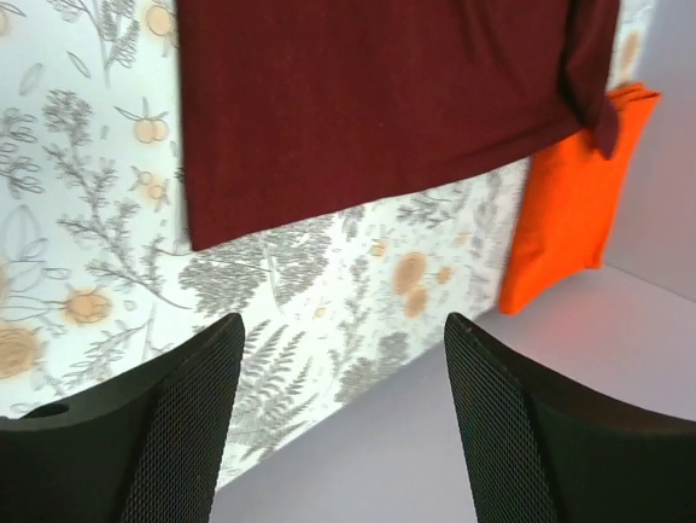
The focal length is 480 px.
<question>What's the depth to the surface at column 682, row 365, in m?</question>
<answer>Around 0.519 m.</answer>
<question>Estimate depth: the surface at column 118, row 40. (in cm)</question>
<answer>I'd estimate 19.5 cm.</answer>
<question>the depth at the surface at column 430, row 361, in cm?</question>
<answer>The camera is 50.9 cm from the surface at column 430, row 361.</answer>
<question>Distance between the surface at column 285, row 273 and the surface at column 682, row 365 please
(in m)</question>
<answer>Close to 0.472 m.</answer>
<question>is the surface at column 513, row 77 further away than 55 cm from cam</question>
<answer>Nope.</answer>
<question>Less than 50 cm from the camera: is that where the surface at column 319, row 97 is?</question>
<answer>Yep.</answer>
